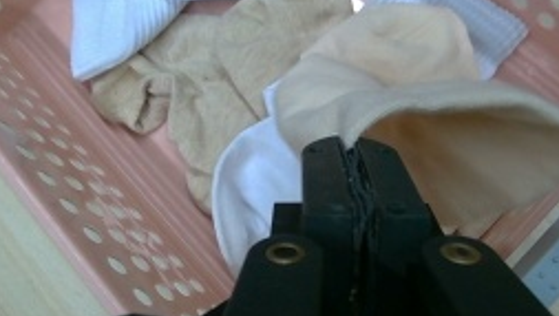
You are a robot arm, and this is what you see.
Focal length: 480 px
Is the distance from the camera to point (317, 239) greater than the distance to the tan sock at (217, 65)? True or false?
=> false
What is the distance between the camera and point (1, 60)? Tell me briefly.
=> Maybe 25.3 cm.
Find which of point (420, 308) and point (237, 248) lies farther from the camera. Answer in a sentence.
=> Point (237, 248) is farther.
What's the depth to point (451, 5)? Tell me briefly.
=> Approximately 22.6 cm.
Give me the depth of point (270, 149). Answer in a sentence.
=> That's 21.8 cm.
How far is point (27, 1) from where the picture was taken? Answer in a sentence.
=> Its depth is about 28.0 cm.
